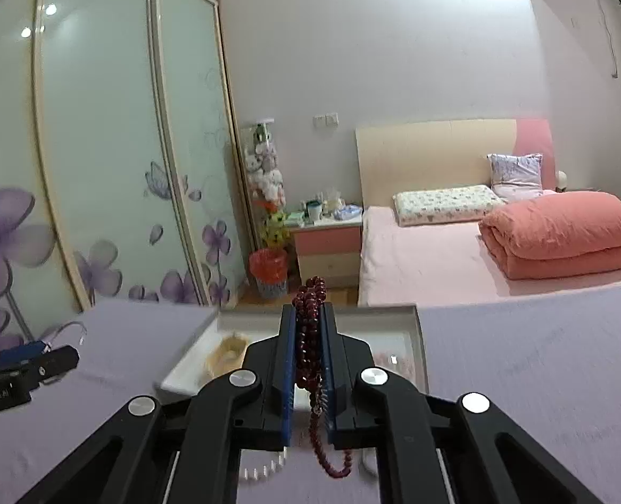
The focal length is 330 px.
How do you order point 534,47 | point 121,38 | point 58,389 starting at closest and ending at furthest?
point 58,389 < point 121,38 < point 534,47

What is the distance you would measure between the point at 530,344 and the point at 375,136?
1.959 meters

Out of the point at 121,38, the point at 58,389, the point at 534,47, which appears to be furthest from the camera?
the point at 534,47

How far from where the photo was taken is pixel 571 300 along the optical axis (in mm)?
418

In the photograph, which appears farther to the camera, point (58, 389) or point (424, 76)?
point (424, 76)

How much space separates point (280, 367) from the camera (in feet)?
0.288

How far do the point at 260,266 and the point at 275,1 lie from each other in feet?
6.404

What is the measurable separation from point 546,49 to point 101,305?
295.0 centimetres

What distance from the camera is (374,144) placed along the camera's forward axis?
210.9 cm

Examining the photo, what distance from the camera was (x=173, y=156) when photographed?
154.1 centimetres

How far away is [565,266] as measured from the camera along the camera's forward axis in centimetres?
97.2

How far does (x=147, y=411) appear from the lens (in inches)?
2.53

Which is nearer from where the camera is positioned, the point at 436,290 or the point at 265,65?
the point at 436,290

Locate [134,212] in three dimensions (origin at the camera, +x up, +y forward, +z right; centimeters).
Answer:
(16.5, 131.0, -78.4)

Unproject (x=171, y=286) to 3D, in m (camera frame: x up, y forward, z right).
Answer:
(-0.183, 1.555, -0.699)

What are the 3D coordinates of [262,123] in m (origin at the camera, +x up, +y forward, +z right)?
(0.876, 2.107, -0.327)

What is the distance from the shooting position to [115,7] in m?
1.008

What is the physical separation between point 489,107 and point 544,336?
2.114m

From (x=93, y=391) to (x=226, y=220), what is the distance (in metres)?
1.827

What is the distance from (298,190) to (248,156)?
0.447 metres

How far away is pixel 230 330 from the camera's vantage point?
52.4 centimetres

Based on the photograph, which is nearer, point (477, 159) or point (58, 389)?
point (58, 389)

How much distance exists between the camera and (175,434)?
0.065m
